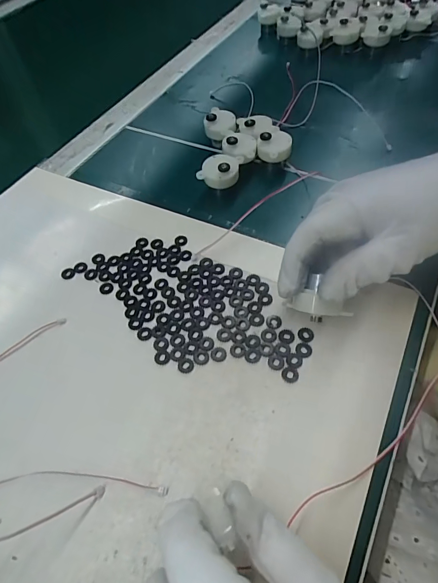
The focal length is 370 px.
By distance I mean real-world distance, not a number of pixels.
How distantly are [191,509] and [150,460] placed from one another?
5.2 cm

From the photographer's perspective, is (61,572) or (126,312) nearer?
(61,572)

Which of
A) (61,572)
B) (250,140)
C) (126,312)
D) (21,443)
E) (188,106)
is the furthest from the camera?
(188,106)

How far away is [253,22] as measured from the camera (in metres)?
0.528

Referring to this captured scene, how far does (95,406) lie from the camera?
0.234 m

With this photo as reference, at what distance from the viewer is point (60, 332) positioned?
0.266 meters

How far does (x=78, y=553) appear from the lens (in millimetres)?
190

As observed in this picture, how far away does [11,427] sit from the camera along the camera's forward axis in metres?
0.231

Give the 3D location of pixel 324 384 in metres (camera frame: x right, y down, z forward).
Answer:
(0.067, 0.059, 0.233)

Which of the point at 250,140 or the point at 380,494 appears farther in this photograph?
the point at 250,140

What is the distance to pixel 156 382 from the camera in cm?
24.1

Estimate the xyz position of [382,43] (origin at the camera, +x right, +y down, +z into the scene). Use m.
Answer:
(0.201, -0.306, 0.454)

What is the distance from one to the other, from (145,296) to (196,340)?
0.055 metres

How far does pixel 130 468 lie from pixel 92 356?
80 mm

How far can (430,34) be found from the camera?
478 mm

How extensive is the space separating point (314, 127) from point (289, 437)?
1.050 ft

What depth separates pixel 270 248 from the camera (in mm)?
303

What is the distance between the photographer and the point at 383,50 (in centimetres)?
45.4

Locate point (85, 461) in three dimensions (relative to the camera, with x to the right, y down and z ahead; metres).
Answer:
(-0.078, 0.099, 0.214)

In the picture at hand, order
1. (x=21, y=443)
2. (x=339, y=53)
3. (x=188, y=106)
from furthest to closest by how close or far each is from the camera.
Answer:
(x=339, y=53) → (x=188, y=106) → (x=21, y=443)

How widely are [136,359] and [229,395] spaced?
68 millimetres

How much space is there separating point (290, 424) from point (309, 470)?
2.6cm

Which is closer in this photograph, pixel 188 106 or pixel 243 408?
pixel 243 408
